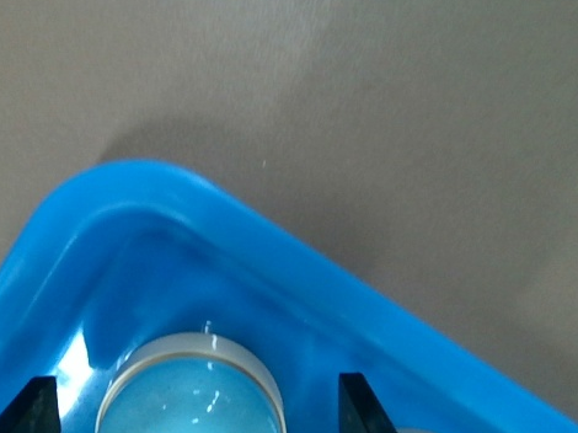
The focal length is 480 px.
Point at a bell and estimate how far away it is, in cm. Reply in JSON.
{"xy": [190, 428], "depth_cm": 13.6}
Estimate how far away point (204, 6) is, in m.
0.153
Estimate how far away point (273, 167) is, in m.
0.160
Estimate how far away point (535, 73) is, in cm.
15.5
